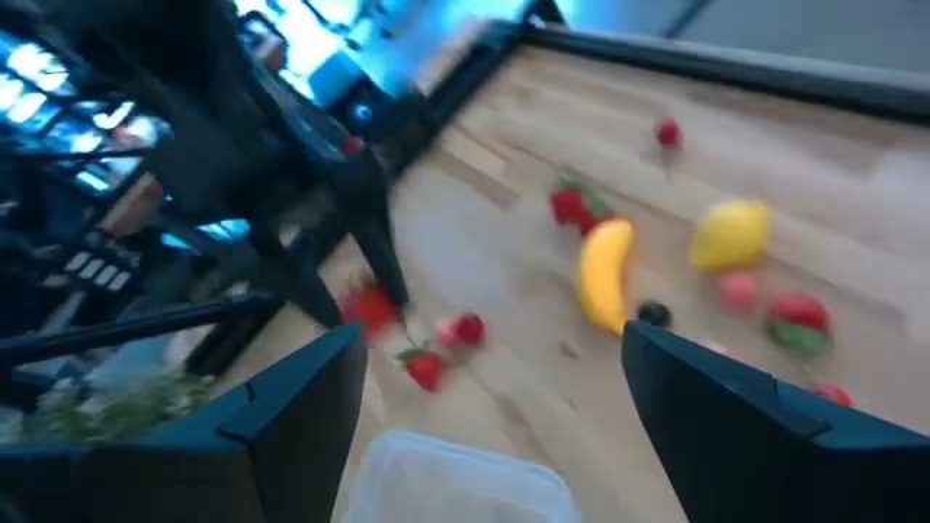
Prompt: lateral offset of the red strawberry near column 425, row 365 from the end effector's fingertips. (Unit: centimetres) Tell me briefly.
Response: 4.6 cm to the left, roughly.

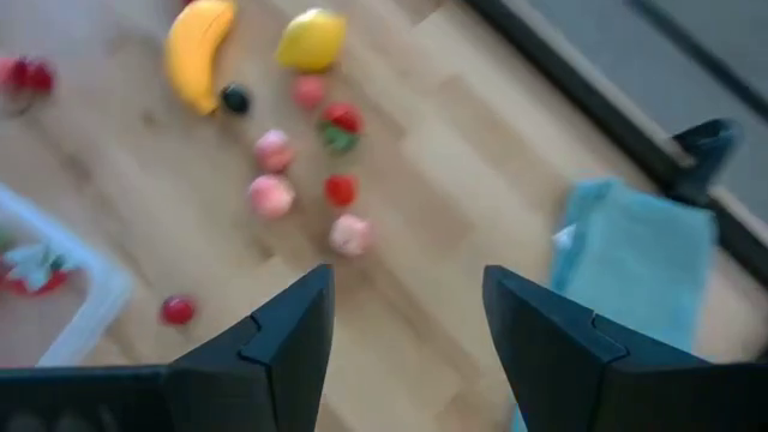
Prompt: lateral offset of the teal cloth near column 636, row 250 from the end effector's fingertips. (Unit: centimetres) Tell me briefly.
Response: 19.3 cm to the right, roughly.

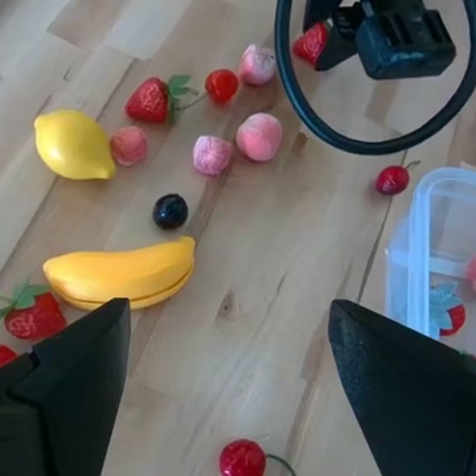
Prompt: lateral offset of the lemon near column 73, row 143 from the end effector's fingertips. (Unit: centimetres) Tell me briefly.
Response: 8.7 cm to the left, roughly.

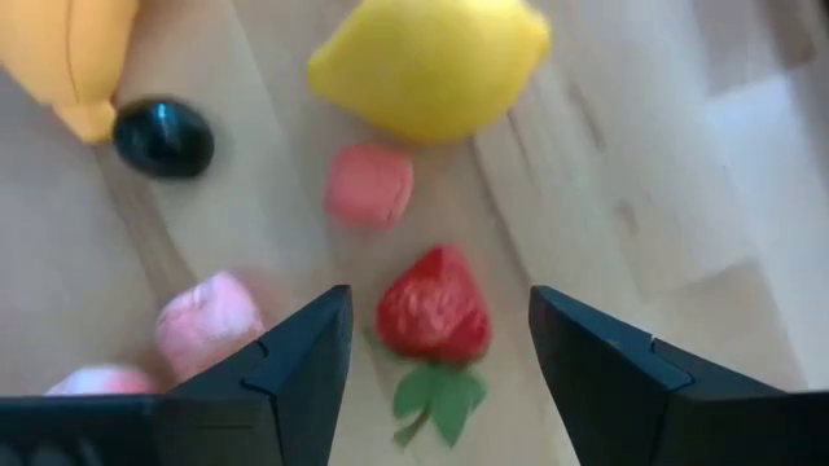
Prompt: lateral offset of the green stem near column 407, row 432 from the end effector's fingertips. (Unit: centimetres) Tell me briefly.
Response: 1.2 cm to the left, roughly.

